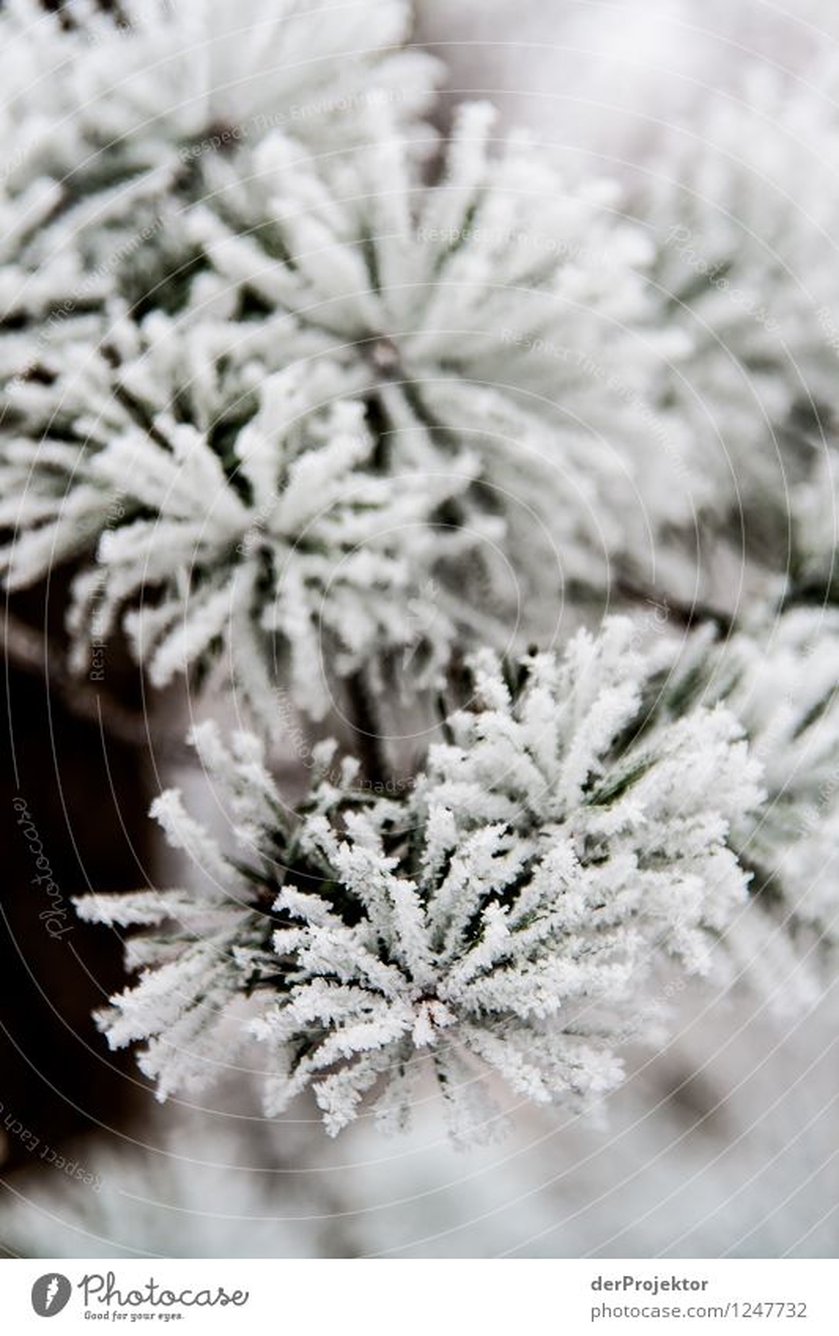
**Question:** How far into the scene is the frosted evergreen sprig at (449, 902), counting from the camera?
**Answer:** Around 280 mm.

